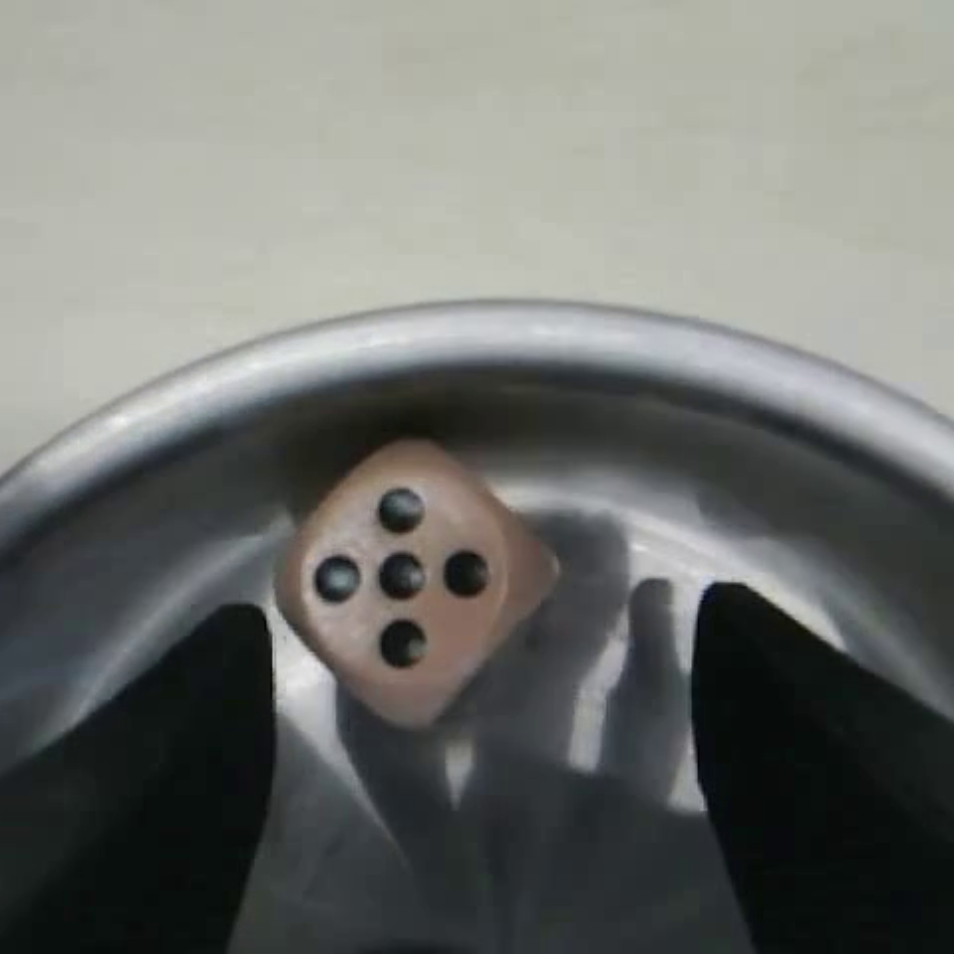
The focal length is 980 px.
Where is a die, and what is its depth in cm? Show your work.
Location: (412, 571)
Opposite edges: (329, 665), (488, 488)
Span in the image = √((488 - 329)² + (665 - 488)²) = 238 px
Actual span ≈ 3.0 cm
Distance from the camera = focal length · actual span / span in the image = 980 · 3.0 / 238 = 12.4 cm
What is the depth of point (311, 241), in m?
0.16
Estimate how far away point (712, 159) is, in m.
0.16
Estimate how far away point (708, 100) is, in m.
0.16
